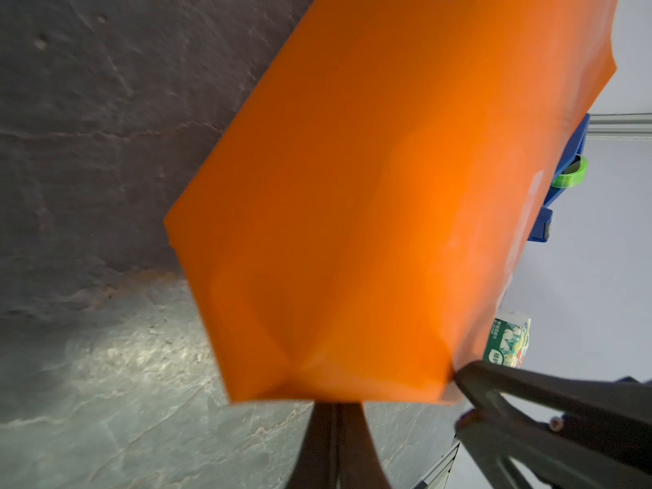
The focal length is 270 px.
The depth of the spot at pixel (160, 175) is 9.3 cm.
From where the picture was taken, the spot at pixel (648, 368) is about 48.7 cm away.
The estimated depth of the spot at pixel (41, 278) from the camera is 8.0 cm.
